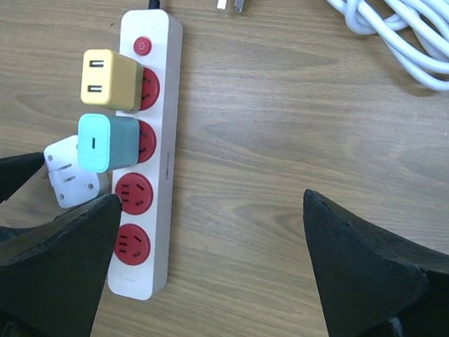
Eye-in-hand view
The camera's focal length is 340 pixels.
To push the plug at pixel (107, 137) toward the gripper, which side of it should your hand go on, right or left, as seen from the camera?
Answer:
Left
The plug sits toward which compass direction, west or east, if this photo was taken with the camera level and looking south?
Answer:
East
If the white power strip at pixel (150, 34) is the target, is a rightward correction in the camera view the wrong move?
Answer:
Yes
